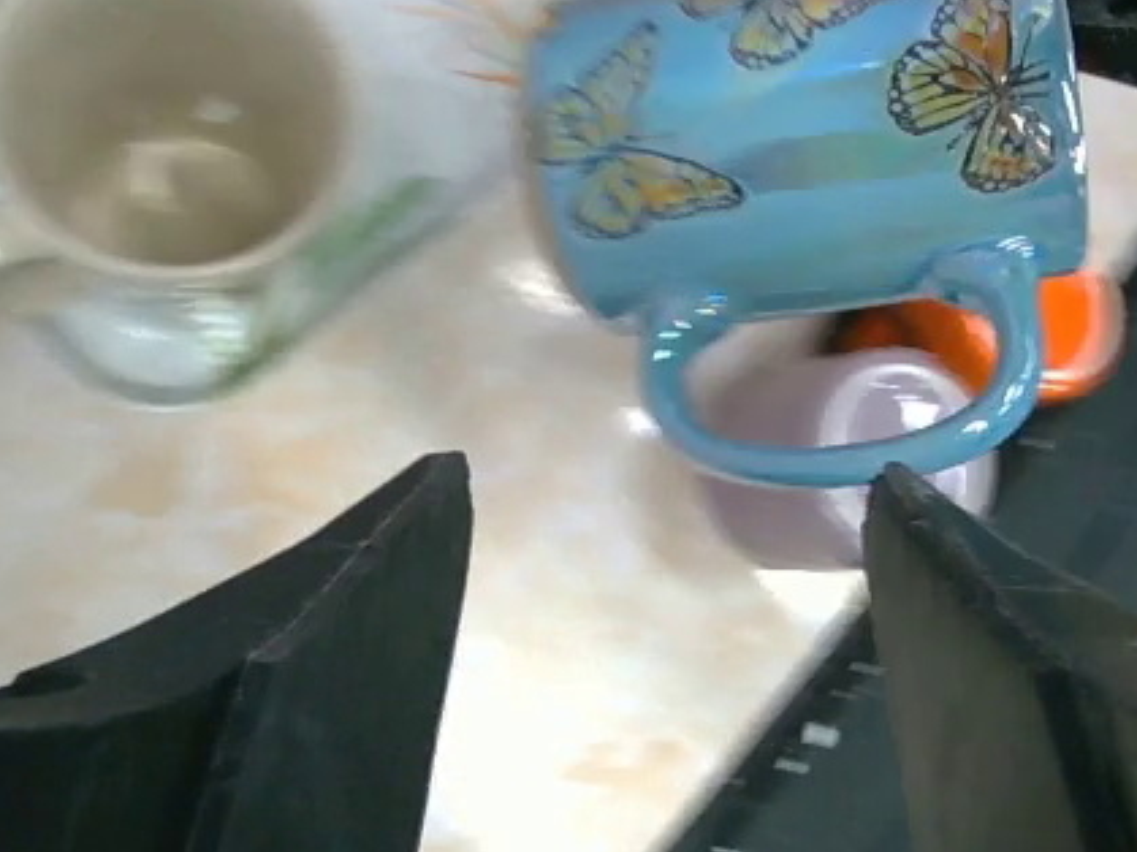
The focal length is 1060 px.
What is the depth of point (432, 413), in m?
0.420
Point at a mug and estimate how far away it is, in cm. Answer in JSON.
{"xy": [769, 137], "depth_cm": 21.1}
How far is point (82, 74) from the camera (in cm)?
28.8
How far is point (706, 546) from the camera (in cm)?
45.6
